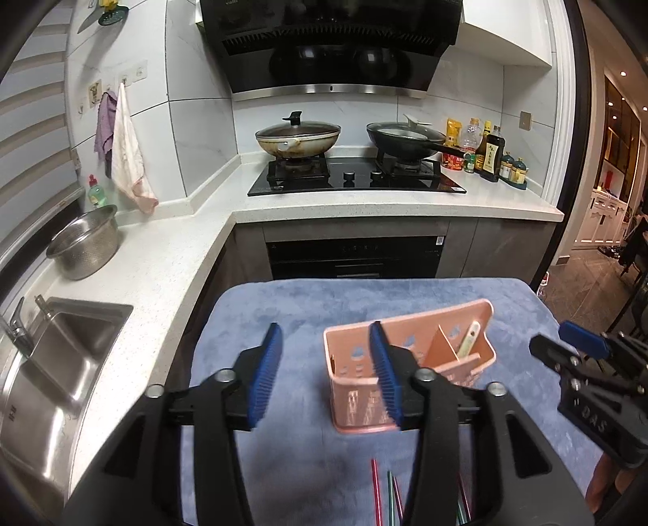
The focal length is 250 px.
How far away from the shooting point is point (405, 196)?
2.388 feet

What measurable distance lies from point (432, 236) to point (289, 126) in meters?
0.64

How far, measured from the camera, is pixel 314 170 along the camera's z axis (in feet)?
2.92

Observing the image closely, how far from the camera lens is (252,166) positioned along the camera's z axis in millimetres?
1071

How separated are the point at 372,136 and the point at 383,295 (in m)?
0.68

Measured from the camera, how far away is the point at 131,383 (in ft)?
0.80

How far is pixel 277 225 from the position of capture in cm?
72.1

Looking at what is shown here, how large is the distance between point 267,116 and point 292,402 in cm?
115.9

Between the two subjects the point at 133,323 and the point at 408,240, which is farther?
the point at 408,240

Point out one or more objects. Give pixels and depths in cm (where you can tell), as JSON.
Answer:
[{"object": "steel sink", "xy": [61, 364]}, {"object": "dark glossy floor", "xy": [587, 283]}, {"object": "gas hob", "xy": [355, 179], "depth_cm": 83.4}]

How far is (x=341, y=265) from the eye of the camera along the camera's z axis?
827mm

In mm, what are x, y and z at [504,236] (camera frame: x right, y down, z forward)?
(690, -100, 771)

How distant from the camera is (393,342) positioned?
0.25 meters

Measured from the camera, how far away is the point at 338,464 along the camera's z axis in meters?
0.22

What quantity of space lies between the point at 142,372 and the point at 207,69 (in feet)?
3.18

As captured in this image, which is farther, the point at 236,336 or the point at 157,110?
the point at 157,110

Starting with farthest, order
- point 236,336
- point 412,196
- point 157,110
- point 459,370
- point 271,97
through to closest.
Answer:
1. point 271,97
2. point 412,196
3. point 157,110
4. point 236,336
5. point 459,370

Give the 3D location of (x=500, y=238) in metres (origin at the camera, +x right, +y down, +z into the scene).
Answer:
(0.674, -0.090, 0.777)
